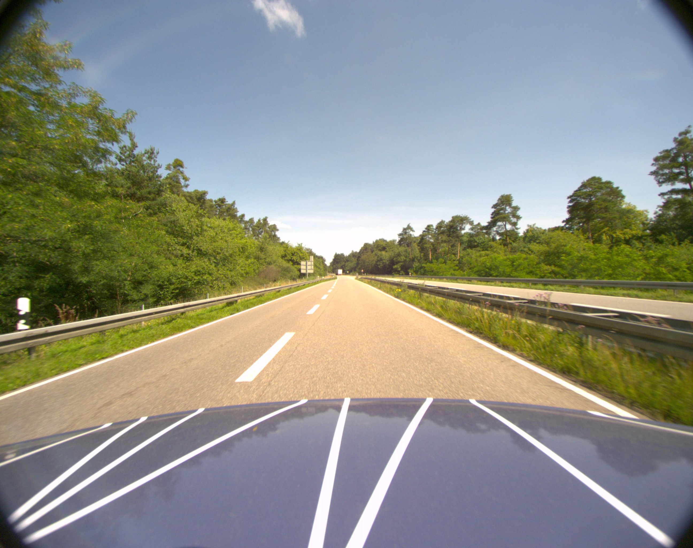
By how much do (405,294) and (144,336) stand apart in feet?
37.6

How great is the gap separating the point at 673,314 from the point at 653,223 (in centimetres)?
5421

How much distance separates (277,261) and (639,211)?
7069cm

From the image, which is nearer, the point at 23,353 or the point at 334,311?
the point at 23,353

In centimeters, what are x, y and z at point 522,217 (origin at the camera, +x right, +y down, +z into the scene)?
(3378, -1141, 4706)

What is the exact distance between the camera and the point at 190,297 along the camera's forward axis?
18.4 metres

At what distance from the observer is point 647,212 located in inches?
1856

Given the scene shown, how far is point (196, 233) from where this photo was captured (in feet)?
84.1

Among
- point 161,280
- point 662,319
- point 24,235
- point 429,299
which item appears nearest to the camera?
point 24,235

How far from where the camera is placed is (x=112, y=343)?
5.95 meters

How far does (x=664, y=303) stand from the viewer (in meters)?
9.88

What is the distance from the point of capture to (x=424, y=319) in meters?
8.53

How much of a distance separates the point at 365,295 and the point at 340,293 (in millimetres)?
3320

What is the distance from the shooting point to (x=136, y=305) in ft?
53.1

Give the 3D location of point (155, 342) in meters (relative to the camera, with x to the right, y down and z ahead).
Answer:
(-5.14, 1.76, 6.50)

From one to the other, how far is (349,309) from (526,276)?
1730 cm

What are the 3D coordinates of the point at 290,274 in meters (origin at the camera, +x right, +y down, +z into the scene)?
(-10.21, -0.32, 43.42)

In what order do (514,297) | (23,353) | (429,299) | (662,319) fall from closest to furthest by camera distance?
(23,353) < (662,319) < (429,299) < (514,297)

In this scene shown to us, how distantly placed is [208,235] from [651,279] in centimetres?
3718

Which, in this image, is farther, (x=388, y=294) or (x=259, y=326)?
(x=388, y=294)

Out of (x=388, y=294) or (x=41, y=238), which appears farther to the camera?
(x=388, y=294)

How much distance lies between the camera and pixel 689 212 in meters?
27.5

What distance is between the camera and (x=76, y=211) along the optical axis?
25.1 ft
